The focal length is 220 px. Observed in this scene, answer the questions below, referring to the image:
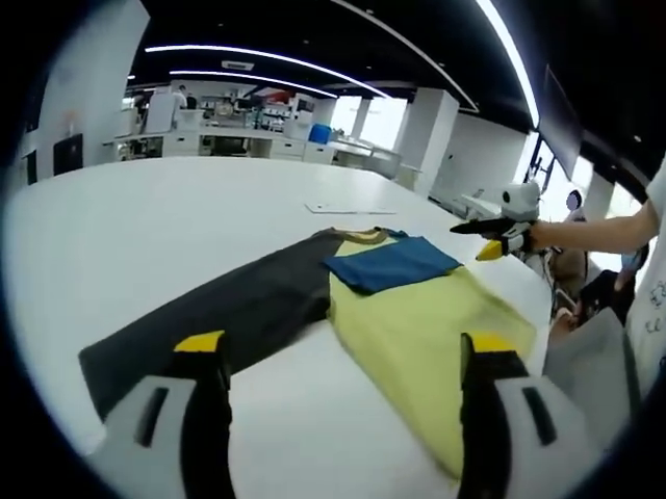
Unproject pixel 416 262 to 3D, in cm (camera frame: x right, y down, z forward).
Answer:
(14.4, 3.7, 40.9)

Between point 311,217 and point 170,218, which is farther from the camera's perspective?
point 311,217

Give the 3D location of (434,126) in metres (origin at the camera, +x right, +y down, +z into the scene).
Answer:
(1.832, -2.344, 3.665)

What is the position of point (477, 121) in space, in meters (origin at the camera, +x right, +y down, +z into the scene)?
(3.181, -2.901, 3.879)

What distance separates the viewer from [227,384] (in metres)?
0.08

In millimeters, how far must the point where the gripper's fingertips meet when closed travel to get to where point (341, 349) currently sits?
108

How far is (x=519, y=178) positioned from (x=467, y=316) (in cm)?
490.9

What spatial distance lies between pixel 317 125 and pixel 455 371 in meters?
2.77

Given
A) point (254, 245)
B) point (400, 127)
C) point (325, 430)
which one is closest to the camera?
point (325, 430)

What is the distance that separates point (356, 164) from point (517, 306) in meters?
3.16

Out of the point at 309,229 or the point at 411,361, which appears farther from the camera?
the point at 309,229

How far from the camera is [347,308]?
0.26 meters

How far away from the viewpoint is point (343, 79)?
5.22 metres

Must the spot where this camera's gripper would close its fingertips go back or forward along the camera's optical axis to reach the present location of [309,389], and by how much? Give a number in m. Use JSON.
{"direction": "forward", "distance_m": 0.040}

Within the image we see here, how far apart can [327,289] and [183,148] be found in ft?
7.12

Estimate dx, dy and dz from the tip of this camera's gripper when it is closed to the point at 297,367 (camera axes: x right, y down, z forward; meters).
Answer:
(-0.041, 0.067, 0.056)

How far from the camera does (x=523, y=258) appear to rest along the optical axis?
1.54 m

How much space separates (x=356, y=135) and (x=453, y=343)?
6.93 meters

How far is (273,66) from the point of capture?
4.44 metres

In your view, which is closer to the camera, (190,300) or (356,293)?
(190,300)

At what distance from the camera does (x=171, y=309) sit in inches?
7.06

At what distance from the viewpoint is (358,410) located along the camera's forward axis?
155mm

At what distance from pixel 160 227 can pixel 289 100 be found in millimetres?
7329

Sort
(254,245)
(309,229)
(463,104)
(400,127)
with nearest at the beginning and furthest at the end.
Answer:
(254,245), (309,229), (463,104), (400,127)

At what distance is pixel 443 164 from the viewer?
4747mm

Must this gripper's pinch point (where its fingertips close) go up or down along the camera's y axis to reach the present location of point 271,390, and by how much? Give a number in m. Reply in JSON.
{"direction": "down", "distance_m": 0.077}

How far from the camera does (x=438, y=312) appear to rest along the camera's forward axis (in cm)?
29.6
